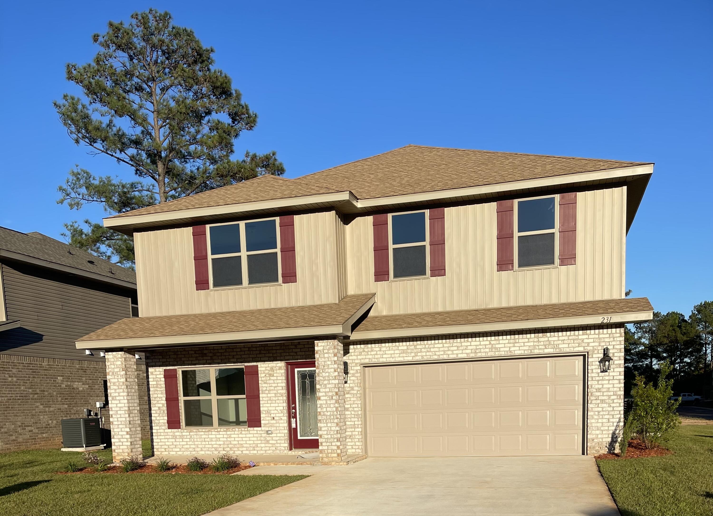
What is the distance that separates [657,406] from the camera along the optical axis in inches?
424

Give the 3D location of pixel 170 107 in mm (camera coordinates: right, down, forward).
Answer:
(-8982, -7259, 26453)

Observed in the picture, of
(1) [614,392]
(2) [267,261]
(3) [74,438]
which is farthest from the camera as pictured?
(3) [74,438]

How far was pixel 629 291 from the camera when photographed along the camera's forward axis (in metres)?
38.2

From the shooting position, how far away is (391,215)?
12.6m

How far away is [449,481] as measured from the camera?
901 centimetres

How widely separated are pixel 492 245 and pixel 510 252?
1.37 feet

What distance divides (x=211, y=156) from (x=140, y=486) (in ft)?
66.9

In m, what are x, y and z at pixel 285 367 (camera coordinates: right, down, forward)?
(-1.62, 2.49, 12.46)

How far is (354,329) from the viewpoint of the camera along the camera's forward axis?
39.0ft

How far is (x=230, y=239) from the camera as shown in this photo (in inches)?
504

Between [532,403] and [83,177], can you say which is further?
[83,177]

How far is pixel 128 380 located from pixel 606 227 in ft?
35.4

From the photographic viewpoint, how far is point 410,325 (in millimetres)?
11414

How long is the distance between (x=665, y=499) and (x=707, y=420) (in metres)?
21.0

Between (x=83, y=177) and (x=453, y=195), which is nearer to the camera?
(x=453, y=195)

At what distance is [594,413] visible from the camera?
10773 mm

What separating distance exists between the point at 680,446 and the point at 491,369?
14.6 ft

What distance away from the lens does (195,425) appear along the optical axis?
1294 centimetres

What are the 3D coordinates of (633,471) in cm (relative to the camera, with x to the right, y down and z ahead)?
(450, 346, 892)

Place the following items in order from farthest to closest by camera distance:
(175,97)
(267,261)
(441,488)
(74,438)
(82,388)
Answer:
(175,97), (82,388), (74,438), (267,261), (441,488)

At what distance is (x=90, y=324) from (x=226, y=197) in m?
9.29

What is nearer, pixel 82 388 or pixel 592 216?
pixel 592 216
